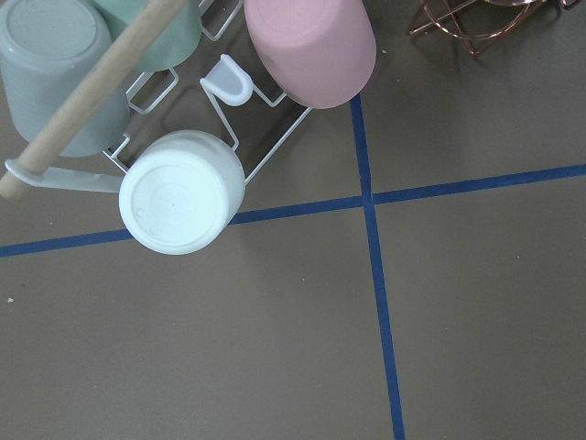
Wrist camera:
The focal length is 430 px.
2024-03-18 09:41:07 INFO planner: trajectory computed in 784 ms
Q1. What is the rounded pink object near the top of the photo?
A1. It looks like a pink cup turned upside down.

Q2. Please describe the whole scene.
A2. Several pastel cups hang upside down on a white wire rack with a wooden rod, at the upper left. The rack stands on a grey-brown surface crossed by dark blue lines, and part of a copper-coloured wire object shows at the top right.

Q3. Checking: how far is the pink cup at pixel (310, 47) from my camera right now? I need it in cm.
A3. 22.5 cm

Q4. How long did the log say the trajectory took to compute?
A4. The trajectory took 784 ms to compute.

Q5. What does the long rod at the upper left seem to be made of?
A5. It seems to be made of light-coloured wood.

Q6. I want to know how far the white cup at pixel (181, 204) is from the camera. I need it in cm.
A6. 22.6 cm

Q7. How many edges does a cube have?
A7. A cube has 12 edges.

